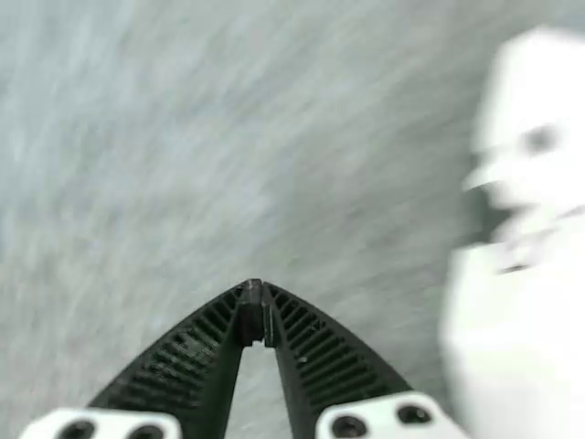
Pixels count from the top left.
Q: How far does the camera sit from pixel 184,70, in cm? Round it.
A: 16
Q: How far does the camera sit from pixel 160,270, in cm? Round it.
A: 16
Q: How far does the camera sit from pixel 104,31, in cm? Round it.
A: 16
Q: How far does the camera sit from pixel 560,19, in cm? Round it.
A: 17
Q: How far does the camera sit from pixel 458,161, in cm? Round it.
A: 17
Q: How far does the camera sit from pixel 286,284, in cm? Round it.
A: 17
